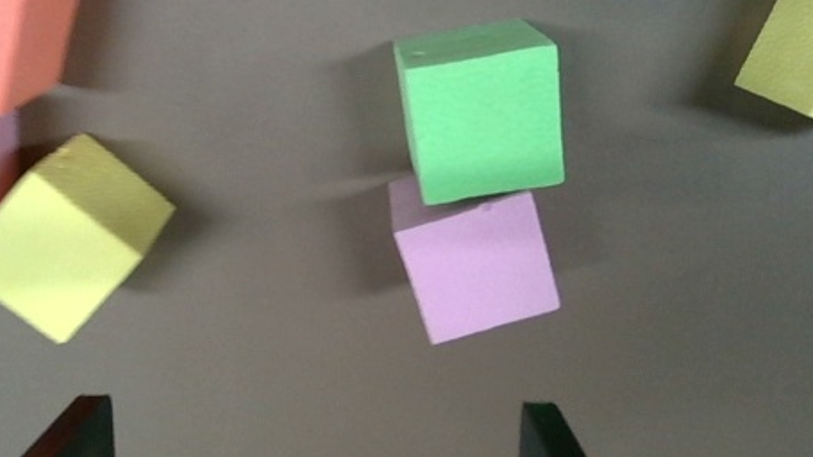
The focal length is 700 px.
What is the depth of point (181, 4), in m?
0.32
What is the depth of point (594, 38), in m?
0.33
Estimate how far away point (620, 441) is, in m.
0.41
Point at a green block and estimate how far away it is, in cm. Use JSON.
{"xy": [481, 83], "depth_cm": 27.7}
